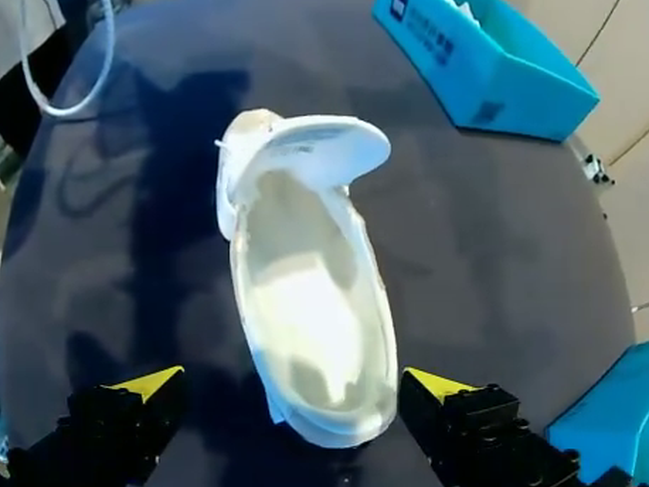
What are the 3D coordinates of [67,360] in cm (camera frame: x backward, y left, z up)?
(-19.5, 25.2, -11.2)

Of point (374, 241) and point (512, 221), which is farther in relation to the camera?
point (512, 221)

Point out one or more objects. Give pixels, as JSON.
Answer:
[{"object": "white shoe", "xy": [309, 292]}]

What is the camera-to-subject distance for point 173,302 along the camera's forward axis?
23.8 cm

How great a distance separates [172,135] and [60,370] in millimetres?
295

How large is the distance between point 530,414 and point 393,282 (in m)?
0.23

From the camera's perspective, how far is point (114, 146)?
29.4cm

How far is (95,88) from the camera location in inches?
13.27

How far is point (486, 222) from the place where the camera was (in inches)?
12.42

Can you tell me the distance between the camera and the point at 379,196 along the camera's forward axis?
30.6 centimetres

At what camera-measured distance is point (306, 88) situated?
1.181ft

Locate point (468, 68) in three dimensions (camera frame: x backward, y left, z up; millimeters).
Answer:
(-311, -193, 231)

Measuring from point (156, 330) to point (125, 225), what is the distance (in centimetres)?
11.7

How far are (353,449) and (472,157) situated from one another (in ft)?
1.20

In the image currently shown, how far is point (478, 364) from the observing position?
0.25m

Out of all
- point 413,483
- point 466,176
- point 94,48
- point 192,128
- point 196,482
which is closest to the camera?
point 196,482

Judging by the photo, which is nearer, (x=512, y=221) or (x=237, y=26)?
(x=512, y=221)

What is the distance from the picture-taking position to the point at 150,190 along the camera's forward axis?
276 mm
